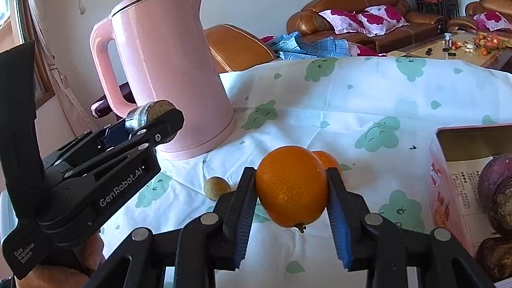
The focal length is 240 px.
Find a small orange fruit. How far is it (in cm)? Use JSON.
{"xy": [291, 176], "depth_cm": 10.0}
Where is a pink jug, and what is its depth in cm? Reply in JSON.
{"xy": [155, 28], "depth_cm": 23.8}
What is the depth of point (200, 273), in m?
0.052
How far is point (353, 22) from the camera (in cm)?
221.3
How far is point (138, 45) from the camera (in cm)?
24.1
